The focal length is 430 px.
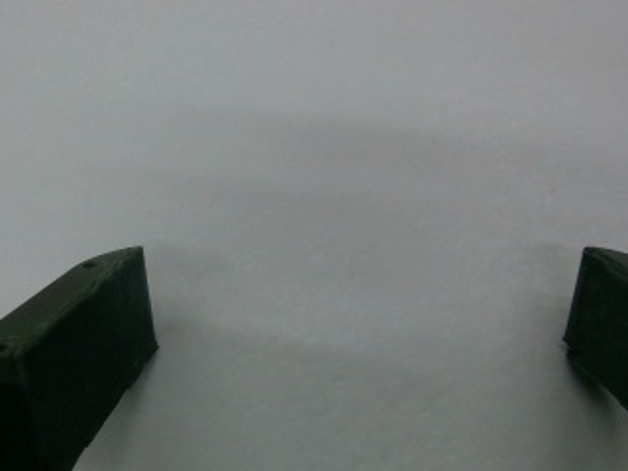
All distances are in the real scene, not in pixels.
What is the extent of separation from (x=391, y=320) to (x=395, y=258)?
1.7 centimetres

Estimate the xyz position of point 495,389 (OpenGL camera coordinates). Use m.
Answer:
(0.044, -0.037, -0.102)

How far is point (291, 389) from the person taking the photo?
105mm

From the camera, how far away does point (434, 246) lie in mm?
117

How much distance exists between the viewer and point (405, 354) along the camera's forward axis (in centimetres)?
10.6

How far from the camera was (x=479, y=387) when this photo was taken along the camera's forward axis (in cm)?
10.2

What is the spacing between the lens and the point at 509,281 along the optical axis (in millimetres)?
112

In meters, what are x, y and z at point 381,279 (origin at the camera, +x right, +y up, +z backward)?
(0.018, -0.012, -0.114)

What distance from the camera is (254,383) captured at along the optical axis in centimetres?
10.6

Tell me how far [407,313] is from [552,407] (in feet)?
0.13

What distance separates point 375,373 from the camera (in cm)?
10.5

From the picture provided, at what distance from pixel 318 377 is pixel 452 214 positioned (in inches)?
2.27

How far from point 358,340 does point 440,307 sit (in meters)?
0.02

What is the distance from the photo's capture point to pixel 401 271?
11.4cm

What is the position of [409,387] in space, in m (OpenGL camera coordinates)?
(0.023, -0.037, -0.103)

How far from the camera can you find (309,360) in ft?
0.35
